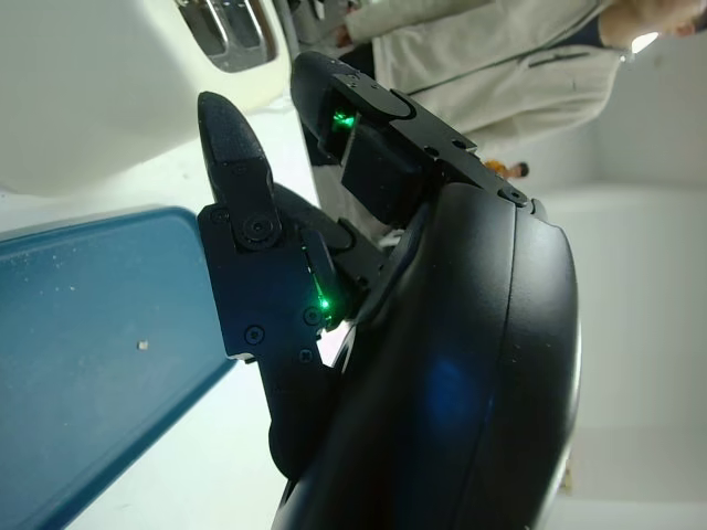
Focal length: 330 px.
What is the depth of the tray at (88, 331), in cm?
23.9
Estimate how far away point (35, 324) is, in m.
0.202
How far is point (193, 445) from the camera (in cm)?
29.4
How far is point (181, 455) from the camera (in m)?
0.281
